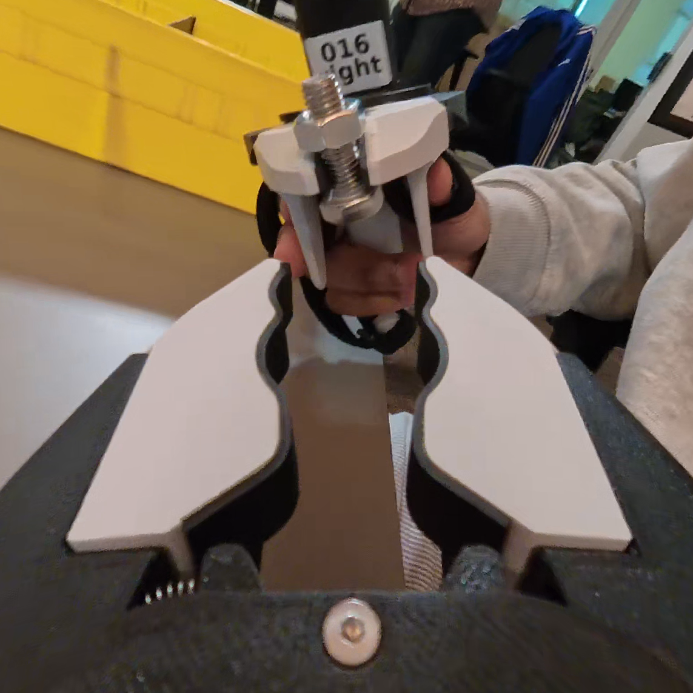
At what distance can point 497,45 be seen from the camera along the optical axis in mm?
2140

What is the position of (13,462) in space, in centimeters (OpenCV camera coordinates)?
(-11.1, 3.6, 17.3)

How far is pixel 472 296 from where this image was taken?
0.353ft

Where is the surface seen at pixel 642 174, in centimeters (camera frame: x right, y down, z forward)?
(21.5, -12.8, 33.5)

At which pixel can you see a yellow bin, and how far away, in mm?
[43,45], 275 mm

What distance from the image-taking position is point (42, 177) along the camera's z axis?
11.66 inches

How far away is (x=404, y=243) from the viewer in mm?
223

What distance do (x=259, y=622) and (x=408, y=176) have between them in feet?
0.42

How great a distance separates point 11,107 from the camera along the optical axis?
305 mm

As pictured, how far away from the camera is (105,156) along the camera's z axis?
328 mm

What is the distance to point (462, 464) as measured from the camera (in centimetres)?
7.4

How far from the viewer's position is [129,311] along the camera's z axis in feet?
0.80
